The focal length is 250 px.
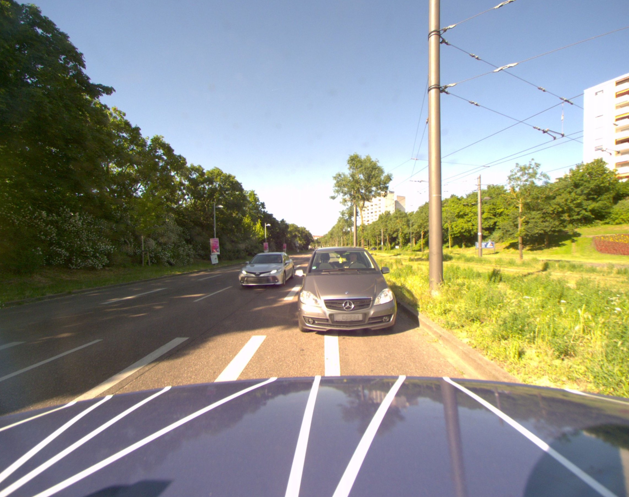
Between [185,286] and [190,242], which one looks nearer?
[185,286]

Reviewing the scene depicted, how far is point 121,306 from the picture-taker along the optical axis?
8251 mm

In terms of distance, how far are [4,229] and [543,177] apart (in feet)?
104

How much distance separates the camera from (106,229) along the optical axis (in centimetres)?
1764

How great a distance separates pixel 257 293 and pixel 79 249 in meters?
13.1

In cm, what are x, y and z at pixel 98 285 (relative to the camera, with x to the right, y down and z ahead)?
(-1062, 182, 1244)

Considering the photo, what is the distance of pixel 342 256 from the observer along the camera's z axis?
566 cm

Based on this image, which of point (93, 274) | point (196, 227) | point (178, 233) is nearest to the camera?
point (93, 274)

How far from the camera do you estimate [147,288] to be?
12437mm

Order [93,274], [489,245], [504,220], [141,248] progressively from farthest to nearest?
[504,220] → [489,245] → [141,248] → [93,274]

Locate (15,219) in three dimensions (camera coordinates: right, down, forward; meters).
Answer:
(-14.63, -1.40, 12.48)

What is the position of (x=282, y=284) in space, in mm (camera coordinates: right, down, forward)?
(-1280, 1463, 10189)

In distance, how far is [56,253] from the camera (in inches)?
538

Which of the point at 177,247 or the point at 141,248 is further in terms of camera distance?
the point at 177,247

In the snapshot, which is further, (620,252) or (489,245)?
(489,245)

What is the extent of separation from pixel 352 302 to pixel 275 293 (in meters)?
6.02

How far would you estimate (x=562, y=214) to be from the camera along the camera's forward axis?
104 ft

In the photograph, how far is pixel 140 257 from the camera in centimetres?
1949

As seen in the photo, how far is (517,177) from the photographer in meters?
20.1

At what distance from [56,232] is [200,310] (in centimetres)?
1358

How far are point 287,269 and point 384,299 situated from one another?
7712 mm

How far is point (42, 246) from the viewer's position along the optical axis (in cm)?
1344

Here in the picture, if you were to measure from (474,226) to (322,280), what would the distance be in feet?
166
